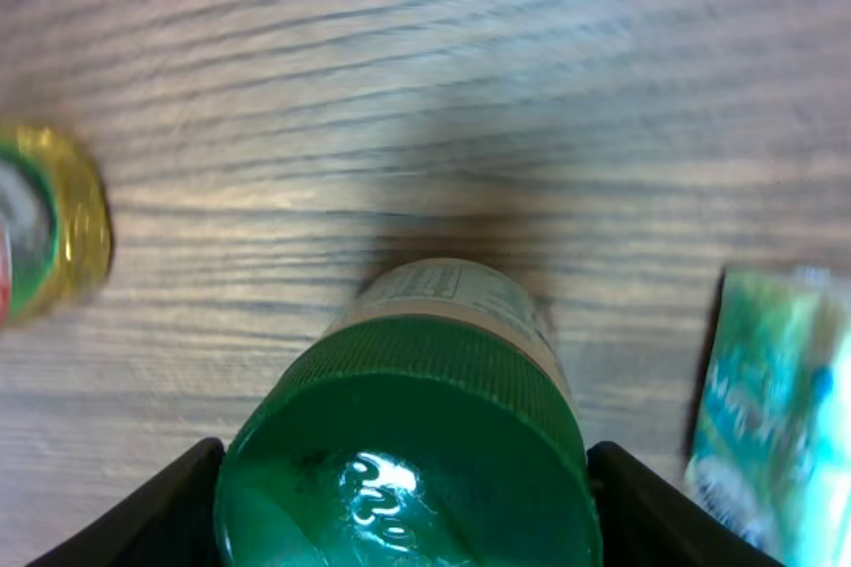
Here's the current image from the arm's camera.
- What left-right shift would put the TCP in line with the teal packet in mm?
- right: 84 millimeters
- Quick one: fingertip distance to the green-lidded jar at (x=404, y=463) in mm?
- 17 millimeters
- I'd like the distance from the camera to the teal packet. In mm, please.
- 109 millimeters
